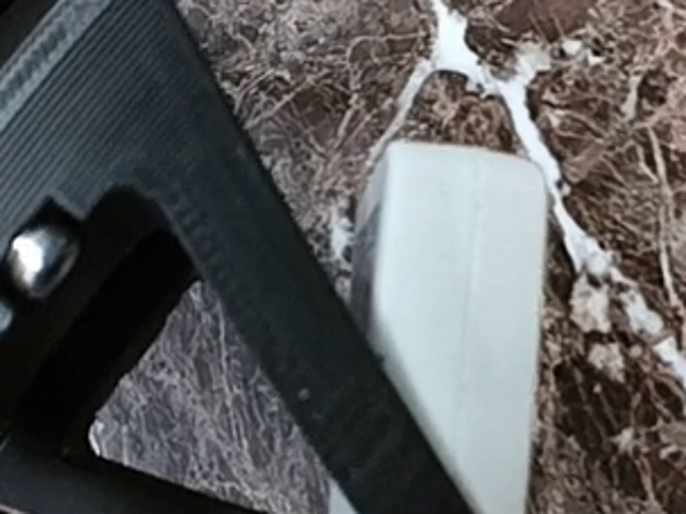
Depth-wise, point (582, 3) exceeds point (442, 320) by 0.106 m.
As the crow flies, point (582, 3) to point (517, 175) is 0.124 m.
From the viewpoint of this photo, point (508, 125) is 0.202 m away.
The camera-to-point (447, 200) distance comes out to 0.085 m.
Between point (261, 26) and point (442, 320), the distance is 0.211 m.
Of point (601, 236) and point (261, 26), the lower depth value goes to point (601, 236).
